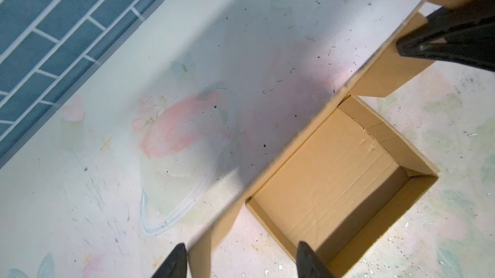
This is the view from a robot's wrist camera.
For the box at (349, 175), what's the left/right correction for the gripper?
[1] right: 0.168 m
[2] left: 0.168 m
1
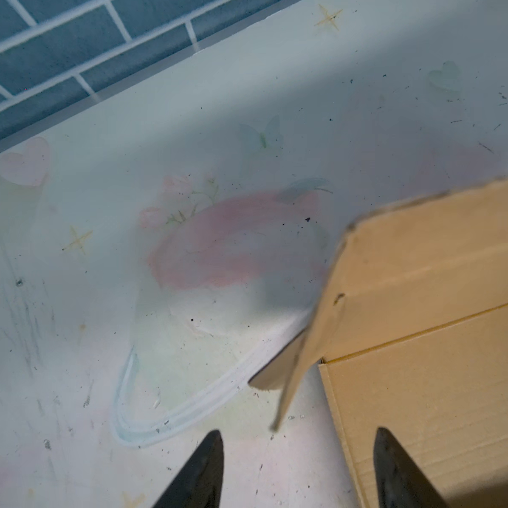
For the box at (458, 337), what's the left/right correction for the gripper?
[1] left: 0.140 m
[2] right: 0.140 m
2
